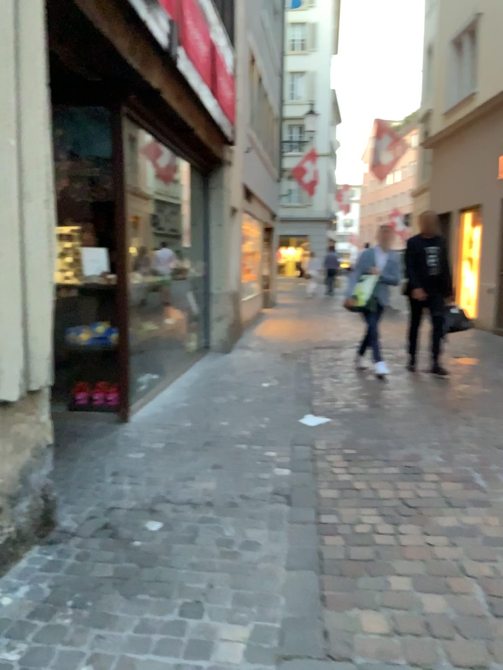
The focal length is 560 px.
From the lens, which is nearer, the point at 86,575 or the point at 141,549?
the point at 86,575

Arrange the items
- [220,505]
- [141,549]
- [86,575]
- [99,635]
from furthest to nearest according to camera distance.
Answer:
1. [220,505]
2. [141,549]
3. [86,575]
4. [99,635]

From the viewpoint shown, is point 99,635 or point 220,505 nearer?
point 99,635

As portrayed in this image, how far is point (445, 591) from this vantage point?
2090 mm

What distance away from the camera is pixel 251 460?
3.50 meters

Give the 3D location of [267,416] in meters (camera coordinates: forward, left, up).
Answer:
(4.50, -0.13, -0.71)

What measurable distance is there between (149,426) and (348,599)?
238 centimetres

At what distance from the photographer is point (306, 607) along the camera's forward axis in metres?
2.03

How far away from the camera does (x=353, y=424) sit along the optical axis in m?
4.29

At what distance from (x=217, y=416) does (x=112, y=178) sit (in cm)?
200

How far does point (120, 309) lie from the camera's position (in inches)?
181

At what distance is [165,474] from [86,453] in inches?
24.8

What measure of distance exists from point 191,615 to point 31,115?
1909mm

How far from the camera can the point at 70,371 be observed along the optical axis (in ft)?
15.5

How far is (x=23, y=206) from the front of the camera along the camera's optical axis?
2.11 metres

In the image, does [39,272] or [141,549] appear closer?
[39,272]

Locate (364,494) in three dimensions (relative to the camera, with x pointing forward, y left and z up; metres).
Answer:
(2.98, -0.60, -0.89)

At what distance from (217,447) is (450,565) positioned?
1796 mm

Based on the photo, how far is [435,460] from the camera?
3449 mm

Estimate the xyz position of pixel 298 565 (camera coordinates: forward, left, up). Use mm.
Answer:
(2305, -198, -978)

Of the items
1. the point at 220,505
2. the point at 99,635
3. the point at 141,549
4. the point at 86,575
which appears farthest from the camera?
the point at 220,505

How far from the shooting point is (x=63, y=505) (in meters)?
2.73

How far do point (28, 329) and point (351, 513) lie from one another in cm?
174
